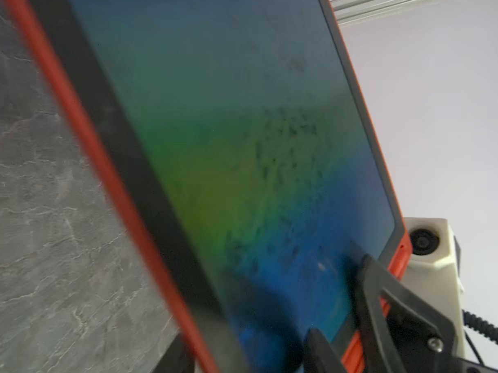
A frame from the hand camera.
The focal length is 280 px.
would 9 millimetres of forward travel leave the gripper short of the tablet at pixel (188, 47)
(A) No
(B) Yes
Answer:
(B) Yes
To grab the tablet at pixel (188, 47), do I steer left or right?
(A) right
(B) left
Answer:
(B) left
